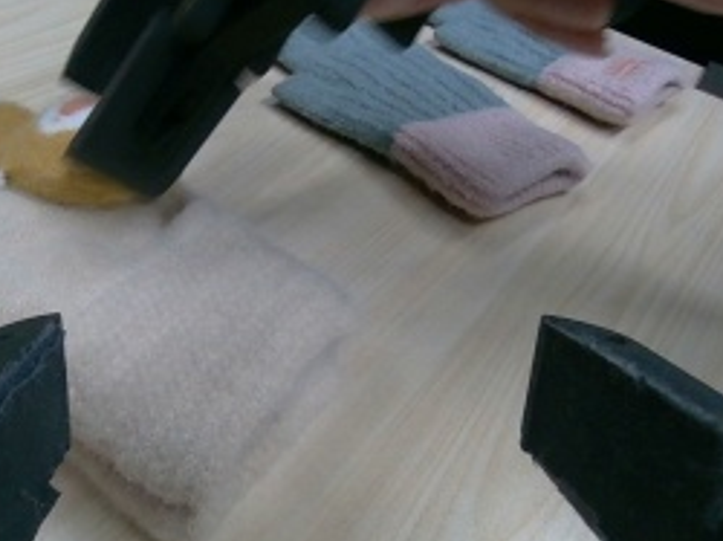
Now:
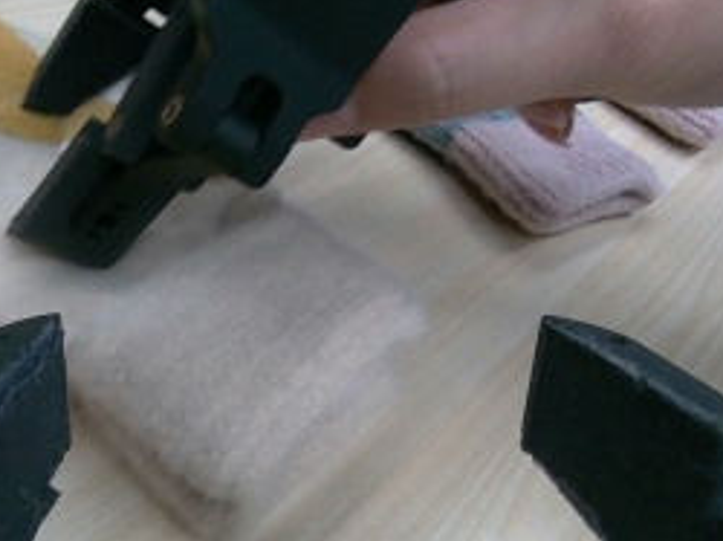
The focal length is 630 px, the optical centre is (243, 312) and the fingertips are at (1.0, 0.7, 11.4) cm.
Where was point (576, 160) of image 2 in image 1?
[509, 147]
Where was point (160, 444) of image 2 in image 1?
[115, 454]
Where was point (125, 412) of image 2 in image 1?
[80, 426]
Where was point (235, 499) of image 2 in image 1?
[192, 502]
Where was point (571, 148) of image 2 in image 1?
[503, 138]
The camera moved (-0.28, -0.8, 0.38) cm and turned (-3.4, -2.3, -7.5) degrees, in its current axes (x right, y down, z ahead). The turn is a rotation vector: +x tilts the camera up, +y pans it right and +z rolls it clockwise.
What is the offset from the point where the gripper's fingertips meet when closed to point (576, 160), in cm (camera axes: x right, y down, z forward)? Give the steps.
In image 1: (509, 147)
Lens distortion: small
With the camera's turn undone = (509, 147) rotated by (3.4, 2.3, 7.5) degrees = (566, 142)
Shift in y = 142 − 160 = -18 px
Pixels from centre = 142 − 312 = -170 px
Depth = (focal length × move down − pixels from centre × move ahead) ÷ shift = (630 × (-0.8) − (-170) × 0.38) ÷ (-18) = (-504 − (-64.6)) ÷ (-18) = -439.4 ÷ (-18) = 24.4 cm
Right of the camera ≈ 13.0 cm
Down from the camera ≈ -6.0 cm
Offset = (right, down, depth) − fingertips = (13.0, -6.0, 24.4) − (1.0, 0.7, 11.4) = (12.0, -6.7, 13.0) cm
If I closed now, would that point be between the fingertips? no
